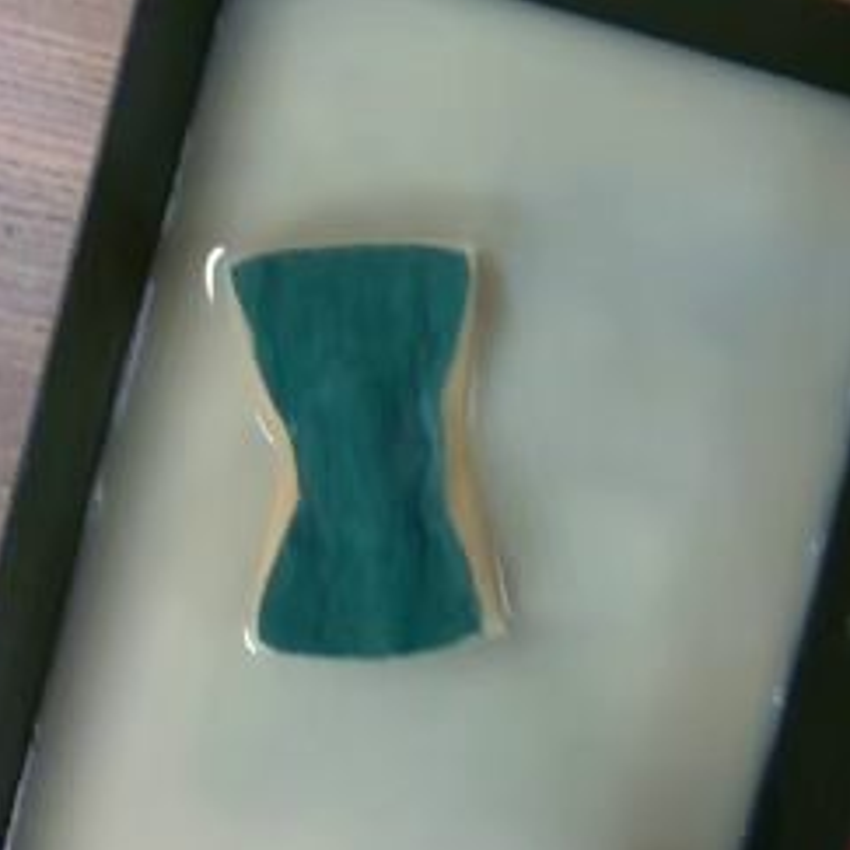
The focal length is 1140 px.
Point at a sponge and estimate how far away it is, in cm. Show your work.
Location: (376, 589)
Edges: (353, 244), (382, 656)
Apparent size = sqrt((382 - 353)^2 + (656 - 244)^2) = 413 px
True size: about 8.6 cm
Distance = focal length * true size / apparent size = 1140 * 8.6 / 413 = 23.7 cm
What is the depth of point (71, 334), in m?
0.230
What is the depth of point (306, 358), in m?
0.236
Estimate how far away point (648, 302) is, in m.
0.271
